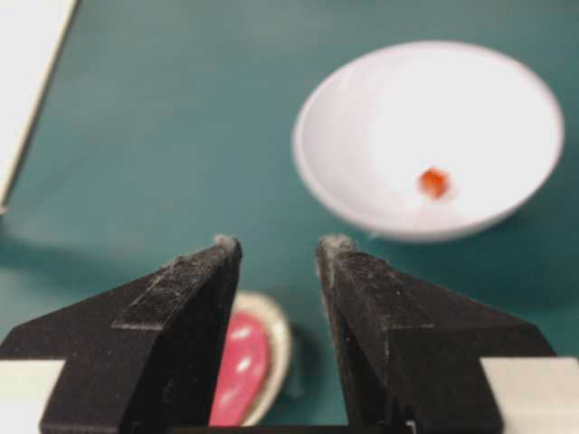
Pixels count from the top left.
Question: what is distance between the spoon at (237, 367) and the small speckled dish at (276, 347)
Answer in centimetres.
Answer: Just about 2.4 centimetres.

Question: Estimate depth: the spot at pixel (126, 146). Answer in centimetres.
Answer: 49.6 centimetres from the camera.

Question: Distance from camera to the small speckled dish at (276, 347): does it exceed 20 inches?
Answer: No

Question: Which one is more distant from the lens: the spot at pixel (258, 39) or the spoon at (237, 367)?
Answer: The spot at pixel (258, 39) is deeper.

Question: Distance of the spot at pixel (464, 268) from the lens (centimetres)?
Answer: Estimated at 36.7 centimetres.

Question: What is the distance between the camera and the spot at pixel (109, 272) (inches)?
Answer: It's roughly 16.5 inches from the lens.

